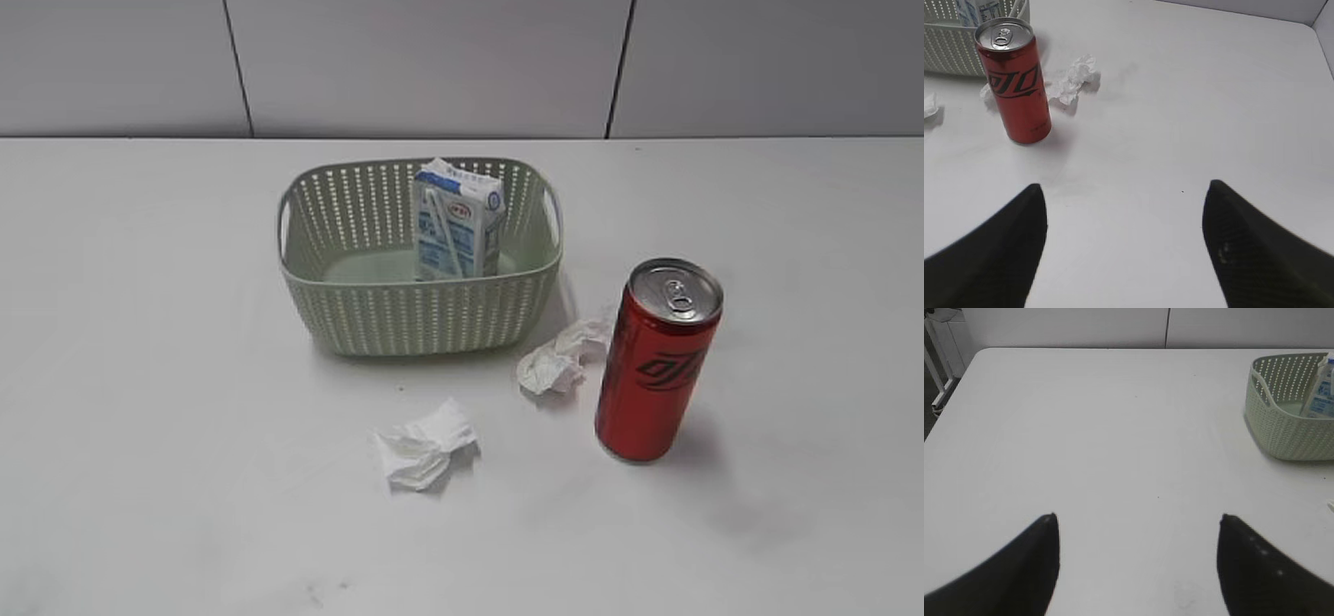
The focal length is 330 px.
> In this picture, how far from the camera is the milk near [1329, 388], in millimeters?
460 mm, roughly.
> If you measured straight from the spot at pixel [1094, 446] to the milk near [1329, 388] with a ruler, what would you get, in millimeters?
They're about 339 mm apart.
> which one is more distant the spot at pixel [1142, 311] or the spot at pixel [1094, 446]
Looks like the spot at pixel [1142, 311].
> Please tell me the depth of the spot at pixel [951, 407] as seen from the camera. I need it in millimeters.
The depth is 559 mm.
